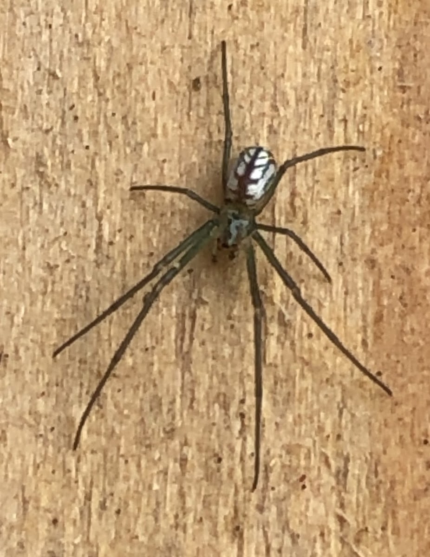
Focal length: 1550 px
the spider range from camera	10.7 centimeters
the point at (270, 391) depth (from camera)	10.9 centimeters
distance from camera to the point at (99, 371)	10.8 centimeters
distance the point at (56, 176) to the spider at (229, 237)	1.3 centimeters
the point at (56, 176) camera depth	11.0 centimeters
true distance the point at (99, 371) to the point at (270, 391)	1.2 centimeters
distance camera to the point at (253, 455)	10.8 centimeters
